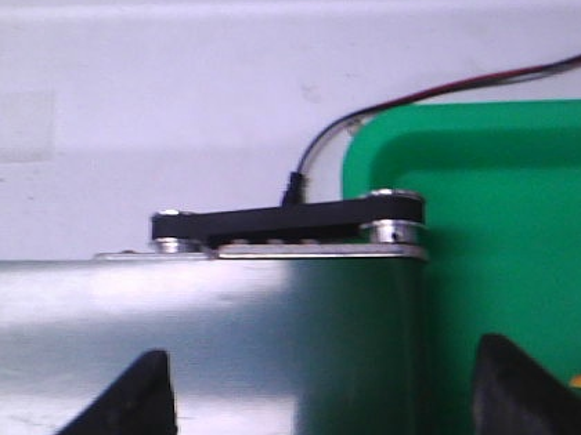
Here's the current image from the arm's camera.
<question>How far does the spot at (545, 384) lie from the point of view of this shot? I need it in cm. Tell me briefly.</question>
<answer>9.3 cm or so.</answer>
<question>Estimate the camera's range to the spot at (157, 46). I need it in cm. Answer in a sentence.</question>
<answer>Its depth is about 37.7 cm.</answer>
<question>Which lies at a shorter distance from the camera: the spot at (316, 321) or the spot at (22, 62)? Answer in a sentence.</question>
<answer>That would be the spot at (316, 321).</answer>
